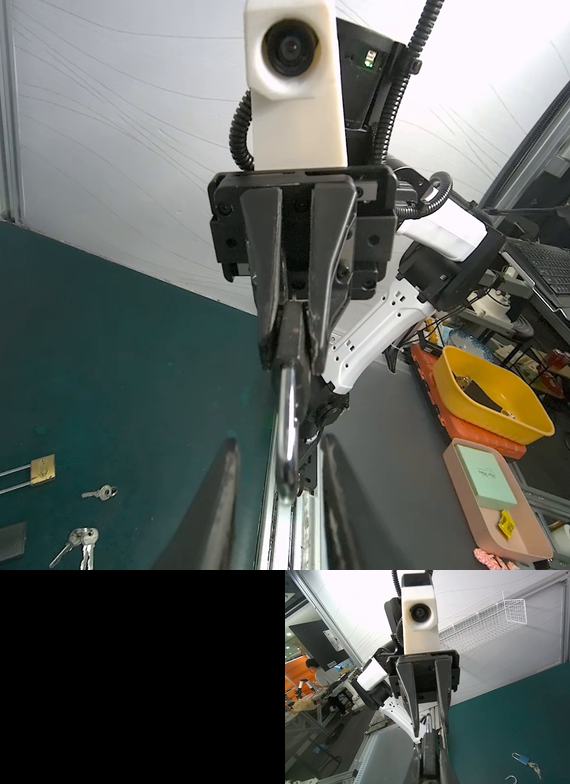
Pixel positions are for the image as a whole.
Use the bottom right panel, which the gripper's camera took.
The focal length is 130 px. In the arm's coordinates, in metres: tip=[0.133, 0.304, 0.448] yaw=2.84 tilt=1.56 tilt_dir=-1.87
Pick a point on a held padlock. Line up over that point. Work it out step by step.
Held padlock: pixel (429, 757)
Going straight down, the gripper lands at: (429, 757)
Offset right in the image: about 0.003 m
Offset up in the image: about -0.005 m
Image right, in the arm's axes = (cos(yaw), sin(yaw)) = (cos(2.84), sin(2.84)) = (-0.955, 0.297)
Image up, in the arm's axes = (-sin(yaw), cos(yaw)) = (-0.297, -0.955)
Move = offset right * image right + offset up * image up = 0.003 * (-0.955, 0.297) + (-0.005) * (-0.297, -0.955) = (-0.001, 0.006) m
Target = tip + move = (0.133, 0.304) + (-0.001, 0.006) = (0.132, 0.310) m
Length of the move = sqrt((-0.001)^2 + 0.006^2) = 0.006 m
Already lined up (within 0.02 m)? 0.006 < 0.02, so yes
